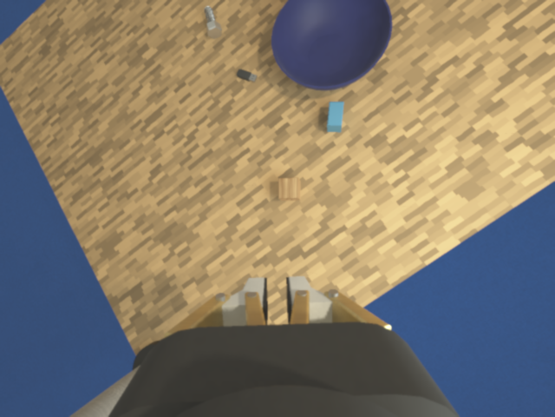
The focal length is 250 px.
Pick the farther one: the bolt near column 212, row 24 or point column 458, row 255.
Point column 458, row 255.
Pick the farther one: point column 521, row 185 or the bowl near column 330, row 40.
The bowl near column 330, row 40.
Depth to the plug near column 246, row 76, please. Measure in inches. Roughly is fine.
18 inches.
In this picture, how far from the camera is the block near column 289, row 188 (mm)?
397 millimeters.
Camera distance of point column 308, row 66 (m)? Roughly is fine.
0.44 meters.
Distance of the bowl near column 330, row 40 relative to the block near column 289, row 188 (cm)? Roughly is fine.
27 centimeters.
